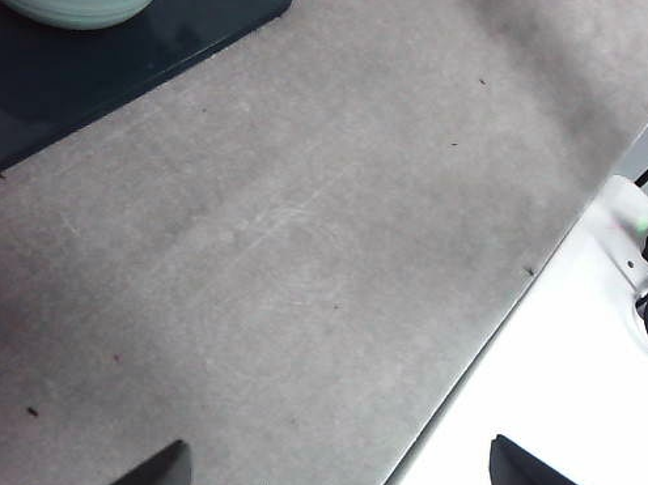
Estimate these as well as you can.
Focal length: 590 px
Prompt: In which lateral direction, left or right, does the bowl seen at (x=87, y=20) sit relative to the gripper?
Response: Left

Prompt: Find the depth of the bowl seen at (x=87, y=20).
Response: 0.329 m

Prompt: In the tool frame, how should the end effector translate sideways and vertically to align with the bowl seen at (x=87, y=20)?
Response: 0.141 m to the left and 0.107 m up

